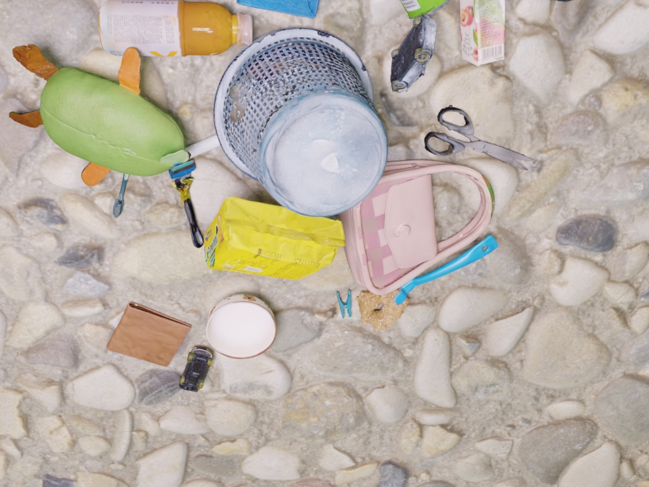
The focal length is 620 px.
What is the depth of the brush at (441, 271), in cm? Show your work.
Edges: (360, 309), (498, 246)
True size across the line of sight ≈ 24.4 cm
Size in pixels = √((498 - 360)² + (309 - 246)²) = 152 px
Distance = focal length × true size / size in pixels = 620 × 24.4 / 152 = 99.5 cm
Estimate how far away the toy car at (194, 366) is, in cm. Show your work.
Edges: (204, 347), (189, 391)
True size across the line of sight ≈ 8.0 cm
Size in pixels = √((204 - 189)² + (391 - 347)²) = 46 px
Distance = focal length × true size / size in pixels = 620 × 8.0 / 46 = 107.8 cm
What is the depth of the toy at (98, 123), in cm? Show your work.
Edges: (10, 117), (173, 118)
True size across the line of sight ≈ 21.4 cm
Size in pixels = √((173 - 10)² + (118 - 117)²) = 163 px
Distance = focal length × true size / size in pixels = 620 × 21.4 / 163 = 81.4 cm
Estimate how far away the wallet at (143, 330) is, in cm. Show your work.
Edges: (117, 324), (178, 348)
True size across the line of sight ≈ 11.1 cm
Size in pixels = √((178 - 117)² + (348 - 324)²) = 66 px
Distance = focal length × true size / size in pixels = 620 × 11.1 / 66 = 104.3 cm
